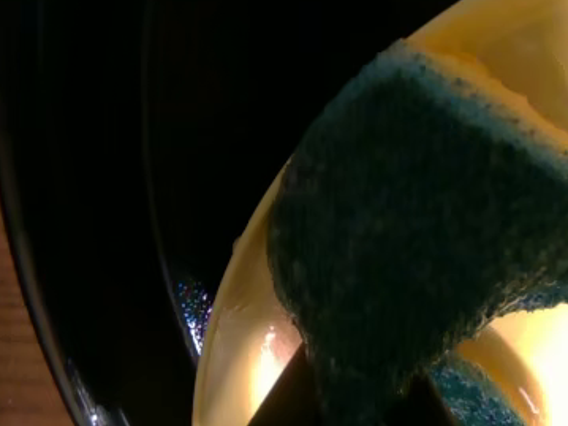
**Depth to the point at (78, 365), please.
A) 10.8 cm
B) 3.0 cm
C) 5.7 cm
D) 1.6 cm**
A

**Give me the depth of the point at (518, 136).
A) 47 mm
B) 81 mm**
B

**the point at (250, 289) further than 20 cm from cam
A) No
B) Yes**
A

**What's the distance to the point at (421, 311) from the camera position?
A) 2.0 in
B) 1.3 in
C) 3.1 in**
C

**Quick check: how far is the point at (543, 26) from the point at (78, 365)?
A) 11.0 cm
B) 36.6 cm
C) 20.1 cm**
A

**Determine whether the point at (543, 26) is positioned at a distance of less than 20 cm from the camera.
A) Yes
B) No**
A

